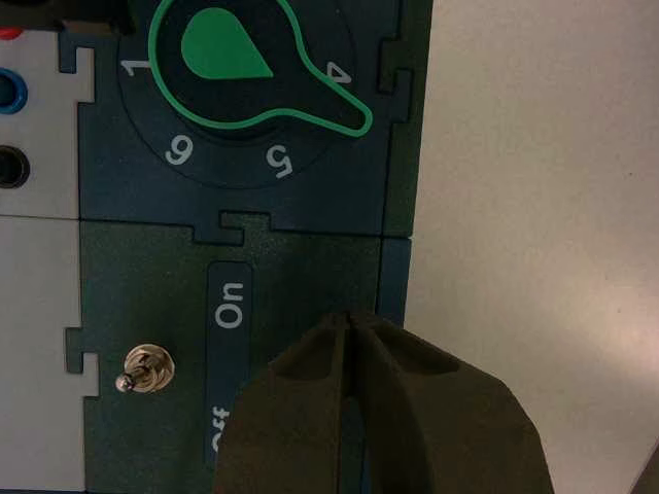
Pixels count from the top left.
The distance from the camera to the top switch at <148, 372> is 14.5 centimeters.
Of pixel <155, 179> and pixel <449, 433>, the one sitting further away is pixel <155, 179>.
The camera sees pixel <589, 144> at a depth of 23.8 centimeters.
